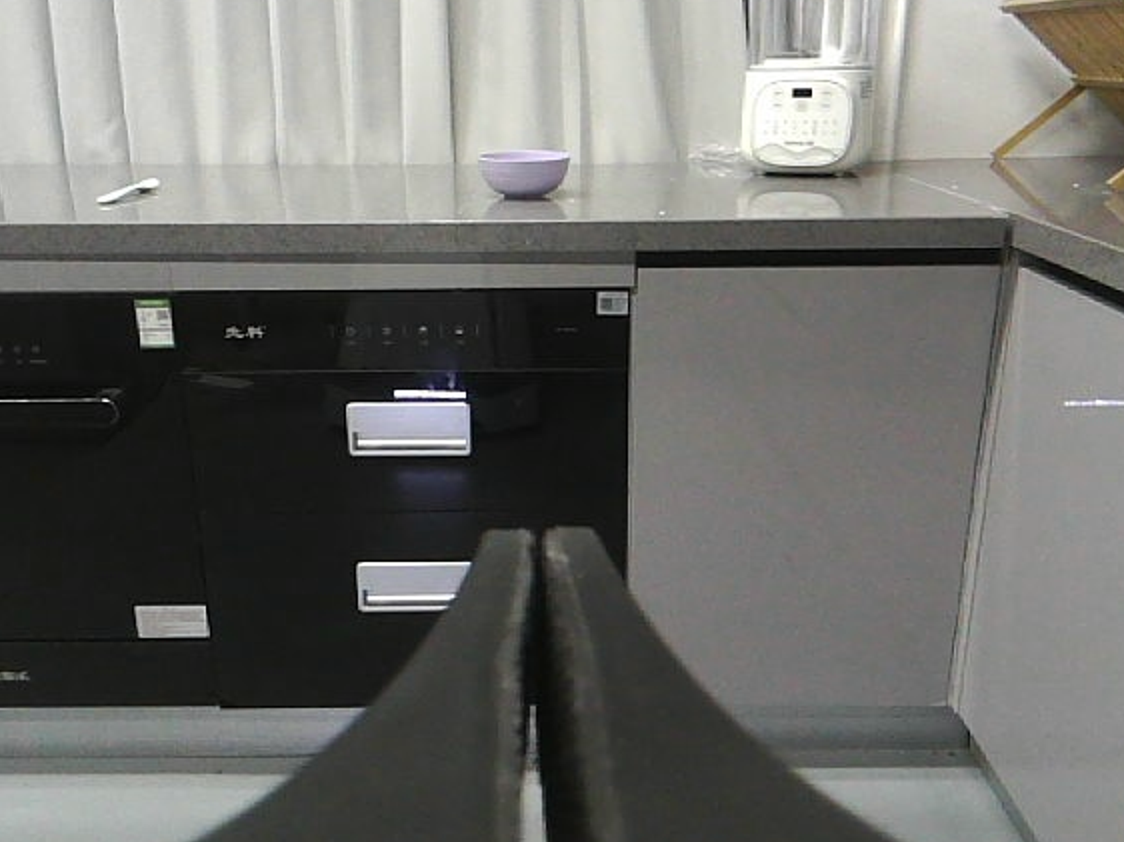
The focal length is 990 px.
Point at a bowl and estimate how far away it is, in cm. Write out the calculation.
Pixel: (523, 175)
Opposite edges: (483, 175), (565, 175)
Size in the image = 565 - 483 = 82 px
Real size: about 11.3 cm
Depth = focal length * real size / size in the image = 990 * 11.3 / 82 = 136.4 cm
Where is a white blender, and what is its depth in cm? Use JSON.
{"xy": [815, 11], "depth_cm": 157.7}
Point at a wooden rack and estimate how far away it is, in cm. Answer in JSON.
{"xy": [1117, 37], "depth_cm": 144.9}
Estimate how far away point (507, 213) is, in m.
1.28
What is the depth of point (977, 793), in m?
1.42
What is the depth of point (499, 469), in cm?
134.2
